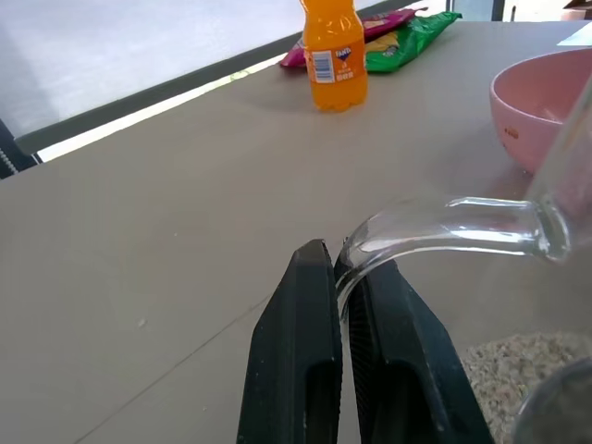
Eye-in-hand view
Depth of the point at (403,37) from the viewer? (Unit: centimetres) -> The depth is 46.6 centimeters.
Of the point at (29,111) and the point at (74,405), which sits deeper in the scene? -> That would be the point at (29,111).
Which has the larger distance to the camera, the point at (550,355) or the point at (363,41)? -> The point at (363,41).
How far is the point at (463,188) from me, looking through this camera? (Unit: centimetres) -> That's 22.9 centimeters.
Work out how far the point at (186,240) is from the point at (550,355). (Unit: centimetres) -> About 21.6 centimeters, straight-line.
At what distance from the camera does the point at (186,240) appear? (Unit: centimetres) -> Around 25.8 centimeters.
